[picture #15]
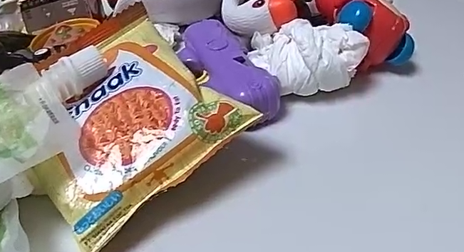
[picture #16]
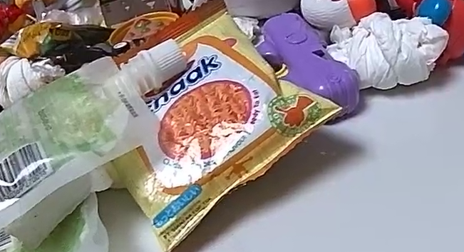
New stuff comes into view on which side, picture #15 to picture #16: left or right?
left
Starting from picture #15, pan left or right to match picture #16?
left
